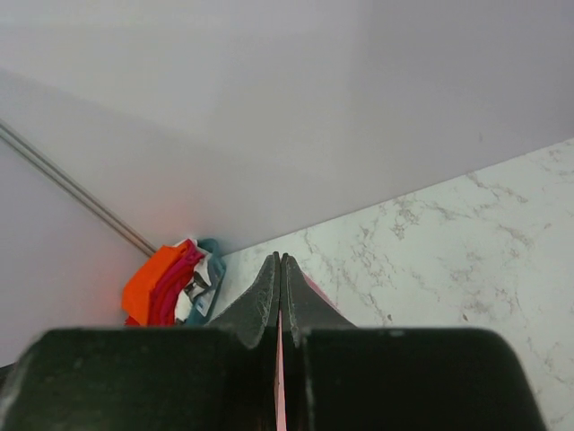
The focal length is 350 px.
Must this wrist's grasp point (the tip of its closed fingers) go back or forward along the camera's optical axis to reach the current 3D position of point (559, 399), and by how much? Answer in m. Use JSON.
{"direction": "forward", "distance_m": 0.291}

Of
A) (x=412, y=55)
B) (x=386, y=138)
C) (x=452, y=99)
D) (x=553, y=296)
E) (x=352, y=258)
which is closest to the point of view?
(x=553, y=296)

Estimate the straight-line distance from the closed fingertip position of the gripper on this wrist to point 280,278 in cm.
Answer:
3.3

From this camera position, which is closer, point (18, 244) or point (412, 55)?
point (412, 55)

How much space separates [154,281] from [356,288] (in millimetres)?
496

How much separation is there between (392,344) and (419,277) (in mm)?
689

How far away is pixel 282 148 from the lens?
0.801m

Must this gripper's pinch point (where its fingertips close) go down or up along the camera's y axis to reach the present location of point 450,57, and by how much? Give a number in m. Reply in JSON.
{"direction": "up", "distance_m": 0.303}

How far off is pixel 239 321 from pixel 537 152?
833 millimetres

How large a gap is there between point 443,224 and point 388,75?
1.036 feet

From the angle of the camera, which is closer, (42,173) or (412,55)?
(412,55)

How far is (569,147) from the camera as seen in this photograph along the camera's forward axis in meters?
0.674

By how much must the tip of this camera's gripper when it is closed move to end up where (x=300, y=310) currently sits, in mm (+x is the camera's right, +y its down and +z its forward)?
(6, 3, -61)

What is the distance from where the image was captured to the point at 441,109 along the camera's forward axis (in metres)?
0.683

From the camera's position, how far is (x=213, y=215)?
3.259 feet

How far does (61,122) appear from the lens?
0.837m

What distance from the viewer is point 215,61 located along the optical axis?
2.241ft

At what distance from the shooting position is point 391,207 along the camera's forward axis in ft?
2.749

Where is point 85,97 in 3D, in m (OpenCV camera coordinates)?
(-0.449, -0.267, 0.780)

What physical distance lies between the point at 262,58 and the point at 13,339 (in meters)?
0.809

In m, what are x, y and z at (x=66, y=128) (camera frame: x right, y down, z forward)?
(-0.535, -0.214, 0.848)

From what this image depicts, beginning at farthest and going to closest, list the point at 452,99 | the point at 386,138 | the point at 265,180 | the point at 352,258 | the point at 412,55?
the point at 265,180 → the point at 352,258 → the point at 386,138 → the point at 452,99 → the point at 412,55

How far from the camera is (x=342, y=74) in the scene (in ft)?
2.183

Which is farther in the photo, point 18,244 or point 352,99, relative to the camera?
point 18,244

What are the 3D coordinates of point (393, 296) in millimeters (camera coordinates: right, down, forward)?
(207, 154, 672)

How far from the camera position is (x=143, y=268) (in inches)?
40.02

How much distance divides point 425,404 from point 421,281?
685mm
